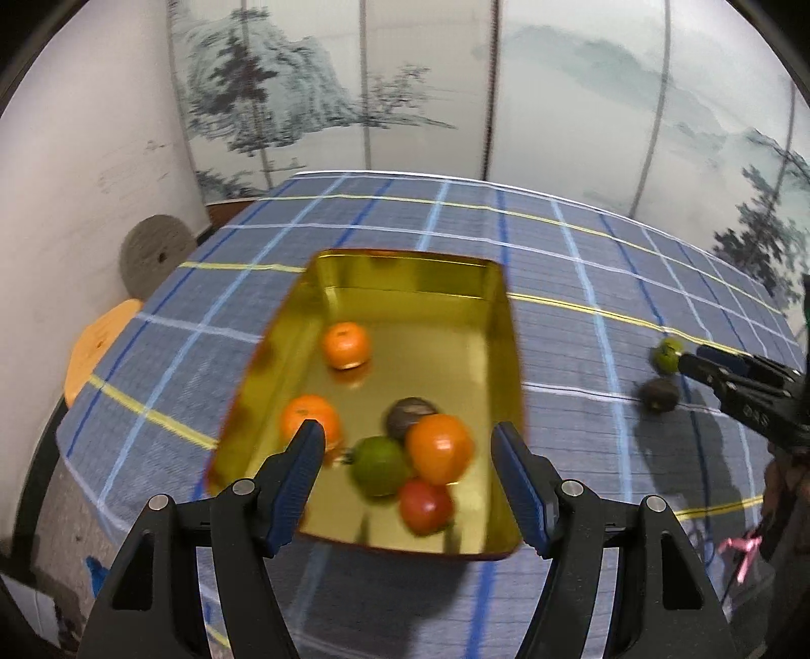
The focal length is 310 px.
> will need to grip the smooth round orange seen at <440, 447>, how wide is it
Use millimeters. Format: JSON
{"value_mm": 34}
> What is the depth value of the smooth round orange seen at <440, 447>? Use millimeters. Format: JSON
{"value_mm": 153}
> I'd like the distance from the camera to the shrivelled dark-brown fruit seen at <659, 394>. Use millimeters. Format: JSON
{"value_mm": 197}
